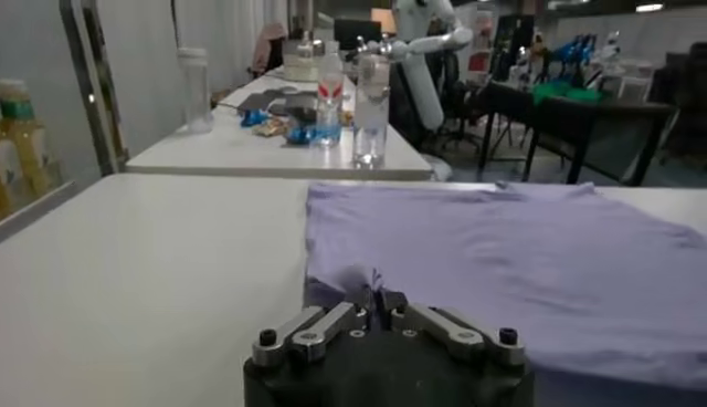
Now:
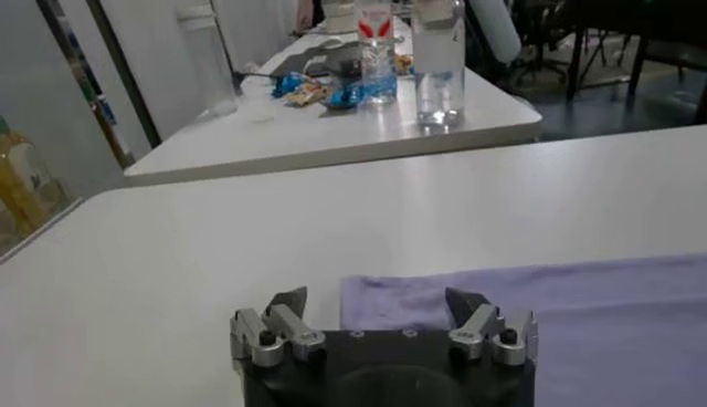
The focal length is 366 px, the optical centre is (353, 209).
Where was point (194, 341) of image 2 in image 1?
[215, 253]
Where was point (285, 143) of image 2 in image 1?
[256, 160]
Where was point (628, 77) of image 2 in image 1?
[525, 157]
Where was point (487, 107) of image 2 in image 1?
[399, 156]
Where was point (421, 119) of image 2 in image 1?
[355, 159]
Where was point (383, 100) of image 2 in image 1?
[330, 142]
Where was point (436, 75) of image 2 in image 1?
[368, 130]
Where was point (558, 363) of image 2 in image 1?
[404, 270]
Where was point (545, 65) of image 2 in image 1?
[465, 137]
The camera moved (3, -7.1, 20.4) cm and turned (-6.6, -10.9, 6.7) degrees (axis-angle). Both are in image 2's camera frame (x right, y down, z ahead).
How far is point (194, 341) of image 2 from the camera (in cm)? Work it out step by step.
Match in image 1: (215, 253)
Lens distortion: small
With the camera's turn undone = (215, 253) rotated by (6.6, 10.9, -6.7) degrees = (294, 220)
Disparity in y = 220 - 341 = -121 px
Pixels from centre = 220 - 209 = 11 px
Depth = (focal length · move down - pixels from centre · move ahead) / disparity = (366 · (-7.1) - 11 · 20.4) / (-121) = (-2598.6 - 224.4) / (-121) = -2823 / (-121) = 23.3 cm
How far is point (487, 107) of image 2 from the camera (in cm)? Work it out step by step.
Match in image 1: (399, 156)
Lens distortion: small
With the camera's turn undone = (399, 156) rotated by (6.6, 10.9, -6.7) degrees = (465, 99)
Disparity in x = 465 - 487 = -22 px
Pixels from centre = 465 - 353 = 112 px
Depth = (focal length · move right - pixels from centre · move ahead) / disparity = (366 · 3 - 112 · 20.4) / (-22) = (1098 - 2284.8) / (-22) = -1186.8 / (-22) = 53.9 cm
